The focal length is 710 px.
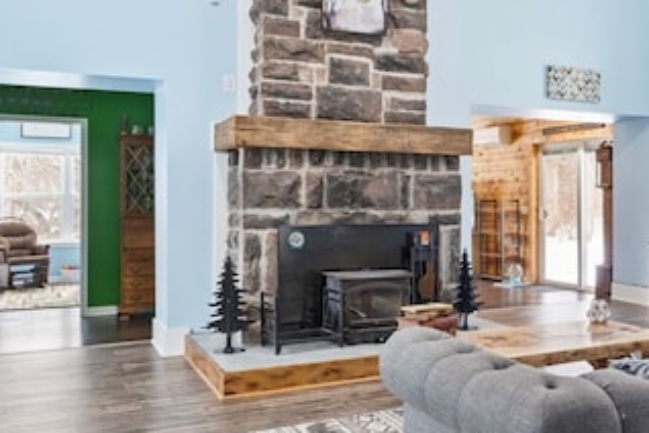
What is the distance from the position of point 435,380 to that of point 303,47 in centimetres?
370

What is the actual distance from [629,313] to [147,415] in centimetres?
461

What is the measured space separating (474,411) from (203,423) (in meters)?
2.34

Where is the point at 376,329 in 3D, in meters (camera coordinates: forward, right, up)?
(4.82, 0.37, -0.77)

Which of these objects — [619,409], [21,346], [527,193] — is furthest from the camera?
[527,193]

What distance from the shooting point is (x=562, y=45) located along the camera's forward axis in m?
6.49

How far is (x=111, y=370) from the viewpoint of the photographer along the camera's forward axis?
15.9 ft

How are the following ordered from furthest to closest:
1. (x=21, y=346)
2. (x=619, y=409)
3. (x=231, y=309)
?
(x=21, y=346)
(x=231, y=309)
(x=619, y=409)

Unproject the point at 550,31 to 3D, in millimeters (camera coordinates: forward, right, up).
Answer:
(6434, 2109, 1726)

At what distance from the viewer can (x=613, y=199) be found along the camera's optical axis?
7.52 m

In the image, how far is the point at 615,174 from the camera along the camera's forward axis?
292 inches

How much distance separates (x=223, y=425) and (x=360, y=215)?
6.34ft

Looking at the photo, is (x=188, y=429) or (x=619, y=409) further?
(x=188, y=429)

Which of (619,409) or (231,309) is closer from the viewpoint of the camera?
(619,409)

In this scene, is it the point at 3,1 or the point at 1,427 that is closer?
the point at 1,427

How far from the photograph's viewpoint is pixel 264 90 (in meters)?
5.00

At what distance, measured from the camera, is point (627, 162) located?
23.7 feet

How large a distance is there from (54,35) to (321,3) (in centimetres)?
176

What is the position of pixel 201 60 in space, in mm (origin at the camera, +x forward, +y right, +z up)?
(5311, -858, 1118)

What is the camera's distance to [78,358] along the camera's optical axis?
5.21 metres

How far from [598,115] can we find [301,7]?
3.35 m

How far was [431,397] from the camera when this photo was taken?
1781 mm

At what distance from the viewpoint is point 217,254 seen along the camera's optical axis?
17.5ft
